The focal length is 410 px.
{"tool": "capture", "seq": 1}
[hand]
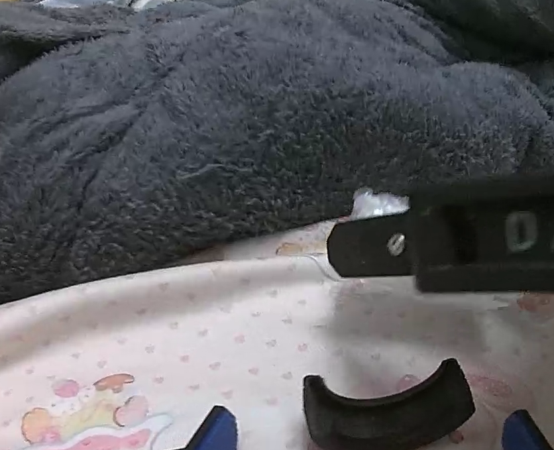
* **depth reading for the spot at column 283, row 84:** 17.5 cm
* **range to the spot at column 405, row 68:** 19.9 cm
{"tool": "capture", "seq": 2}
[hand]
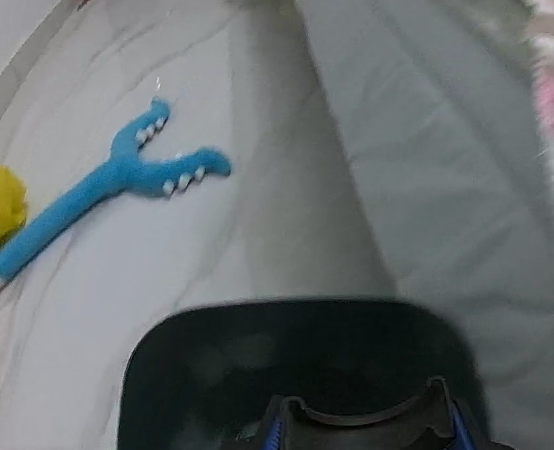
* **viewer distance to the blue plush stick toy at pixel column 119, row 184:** 69.5 cm
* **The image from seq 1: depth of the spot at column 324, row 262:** 17.7 cm
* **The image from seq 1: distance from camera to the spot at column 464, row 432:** 11.2 cm
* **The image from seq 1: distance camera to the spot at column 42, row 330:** 14.0 cm
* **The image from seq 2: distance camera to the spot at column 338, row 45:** 46.8 cm
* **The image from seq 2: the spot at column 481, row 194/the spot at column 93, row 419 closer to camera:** the spot at column 481, row 194
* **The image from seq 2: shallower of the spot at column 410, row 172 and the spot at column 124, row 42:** the spot at column 410, row 172
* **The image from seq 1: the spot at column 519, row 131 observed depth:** 20.9 cm
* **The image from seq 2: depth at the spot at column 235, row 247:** 62.6 cm
